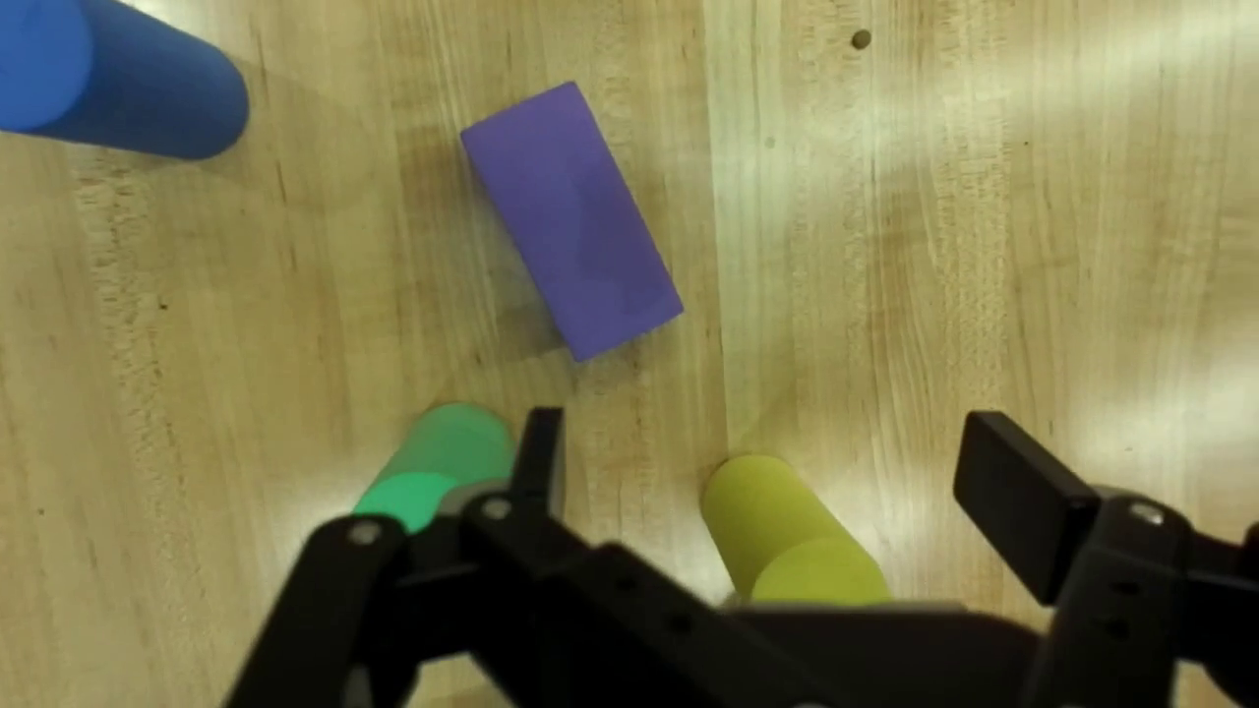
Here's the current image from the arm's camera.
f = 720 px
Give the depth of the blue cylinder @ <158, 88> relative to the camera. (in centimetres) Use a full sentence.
The blue cylinder @ <158, 88> is at a depth of 19.2 centimetres.
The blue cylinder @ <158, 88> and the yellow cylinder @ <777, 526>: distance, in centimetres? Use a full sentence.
The actual distance between the blue cylinder @ <158, 88> and the yellow cylinder @ <777, 526> is close to 20.8 centimetres.
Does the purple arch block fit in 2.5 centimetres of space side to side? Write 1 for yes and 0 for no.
0
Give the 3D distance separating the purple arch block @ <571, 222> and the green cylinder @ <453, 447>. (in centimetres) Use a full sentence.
The vector from the purple arch block to the green cylinder @ <453, 447> has a length of 7.4 centimetres.
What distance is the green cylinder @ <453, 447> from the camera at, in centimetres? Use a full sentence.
The green cylinder @ <453, 447> is at a depth of 20.8 centimetres.
